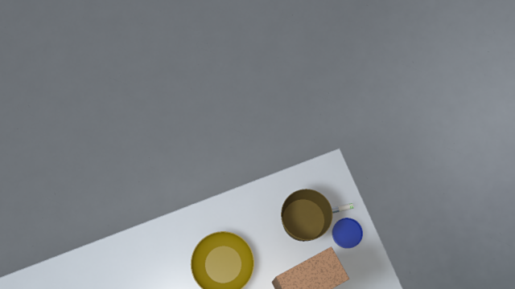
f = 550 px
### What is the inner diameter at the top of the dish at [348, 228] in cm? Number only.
5.1

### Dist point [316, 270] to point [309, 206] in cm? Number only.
23.2

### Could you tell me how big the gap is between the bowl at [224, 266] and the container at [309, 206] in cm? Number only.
6.7

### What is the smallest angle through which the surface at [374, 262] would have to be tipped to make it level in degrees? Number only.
0

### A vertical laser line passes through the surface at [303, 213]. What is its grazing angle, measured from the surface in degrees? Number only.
90

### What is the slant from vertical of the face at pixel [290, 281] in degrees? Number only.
90

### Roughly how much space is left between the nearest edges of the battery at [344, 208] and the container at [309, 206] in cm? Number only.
1.0

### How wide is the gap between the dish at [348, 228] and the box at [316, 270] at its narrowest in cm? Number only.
4.4

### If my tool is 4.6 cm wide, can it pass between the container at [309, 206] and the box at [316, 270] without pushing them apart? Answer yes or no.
no

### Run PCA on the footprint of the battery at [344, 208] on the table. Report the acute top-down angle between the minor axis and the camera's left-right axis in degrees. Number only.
75

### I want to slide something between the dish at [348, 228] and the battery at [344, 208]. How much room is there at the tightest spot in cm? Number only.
1.3

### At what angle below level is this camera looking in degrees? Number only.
74

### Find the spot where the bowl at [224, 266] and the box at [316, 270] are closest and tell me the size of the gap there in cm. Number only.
3.5

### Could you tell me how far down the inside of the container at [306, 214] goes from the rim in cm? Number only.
6.5

